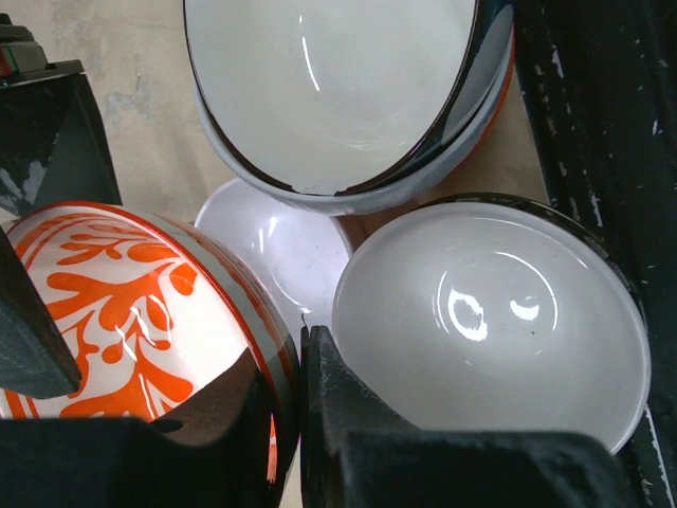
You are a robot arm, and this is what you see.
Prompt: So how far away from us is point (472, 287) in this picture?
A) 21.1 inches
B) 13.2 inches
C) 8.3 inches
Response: C)

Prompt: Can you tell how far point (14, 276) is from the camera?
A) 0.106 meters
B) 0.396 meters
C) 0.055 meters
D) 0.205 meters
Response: A)

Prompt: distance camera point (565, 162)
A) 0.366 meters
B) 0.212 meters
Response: B)

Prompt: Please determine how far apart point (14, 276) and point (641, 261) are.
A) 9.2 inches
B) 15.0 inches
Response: A)

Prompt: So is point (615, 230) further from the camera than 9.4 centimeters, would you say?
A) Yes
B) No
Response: A)

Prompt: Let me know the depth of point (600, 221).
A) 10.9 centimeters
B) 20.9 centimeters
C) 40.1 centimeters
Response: B)

